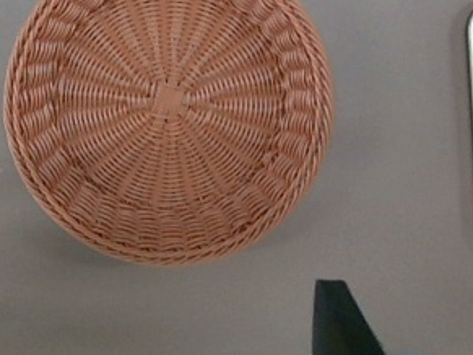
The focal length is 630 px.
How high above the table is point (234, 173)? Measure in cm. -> Approximately 1.5 cm
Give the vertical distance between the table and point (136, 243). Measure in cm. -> Approximately 4.2 cm
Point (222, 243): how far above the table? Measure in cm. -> Approximately 5.0 cm
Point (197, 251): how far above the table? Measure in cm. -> Approximately 5.1 cm
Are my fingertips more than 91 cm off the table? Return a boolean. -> False
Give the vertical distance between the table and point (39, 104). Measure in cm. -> Approximately 3.1 cm
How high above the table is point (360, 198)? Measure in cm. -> Approximately 0.0 cm
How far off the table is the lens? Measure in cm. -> Approximately 61.3 cm
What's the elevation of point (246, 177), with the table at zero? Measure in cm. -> Approximately 1.9 cm
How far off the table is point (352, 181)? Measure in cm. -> Approximately 0.0 cm
